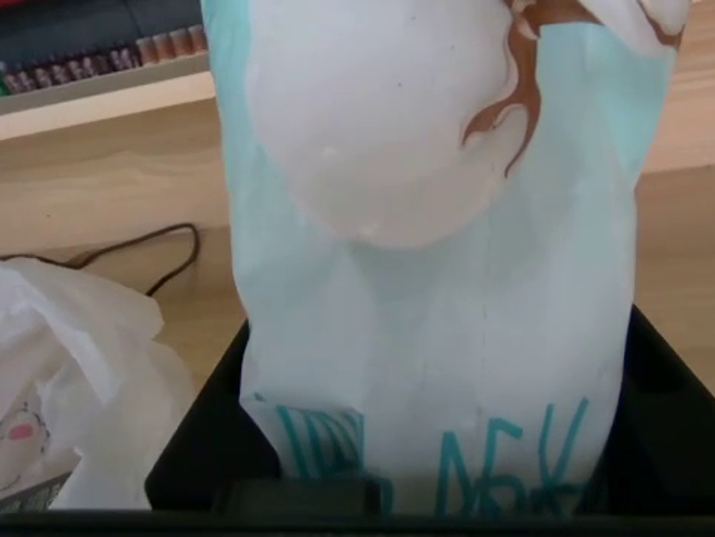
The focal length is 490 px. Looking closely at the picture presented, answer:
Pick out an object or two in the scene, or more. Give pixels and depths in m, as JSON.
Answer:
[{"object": "tissue pack", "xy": [419, 224], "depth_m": 0.061}]

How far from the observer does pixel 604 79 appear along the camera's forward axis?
0.201ft

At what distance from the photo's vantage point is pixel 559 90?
0.06 m

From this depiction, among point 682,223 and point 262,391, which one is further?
point 682,223

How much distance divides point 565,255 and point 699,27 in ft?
1.27

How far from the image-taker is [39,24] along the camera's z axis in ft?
6.93

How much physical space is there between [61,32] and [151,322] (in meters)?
2.38

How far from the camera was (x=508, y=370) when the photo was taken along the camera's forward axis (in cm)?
6.4

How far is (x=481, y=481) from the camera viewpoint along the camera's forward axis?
6.9 cm

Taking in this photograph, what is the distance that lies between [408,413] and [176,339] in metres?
0.37

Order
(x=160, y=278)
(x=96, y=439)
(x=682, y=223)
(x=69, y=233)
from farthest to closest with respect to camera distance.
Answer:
(x=69, y=233), (x=160, y=278), (x=682, y=223), (x=96, y=439)

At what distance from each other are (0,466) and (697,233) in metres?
0.48

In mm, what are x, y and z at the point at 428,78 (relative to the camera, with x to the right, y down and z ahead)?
(9, -23, 58)

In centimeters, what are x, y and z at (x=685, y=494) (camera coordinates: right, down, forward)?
(4.1, 2.8, 5.7)

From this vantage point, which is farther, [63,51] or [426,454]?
[63,51]

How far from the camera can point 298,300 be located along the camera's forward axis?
68mm

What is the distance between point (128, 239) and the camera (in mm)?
561

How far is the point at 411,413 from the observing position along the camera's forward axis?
0.07 meters
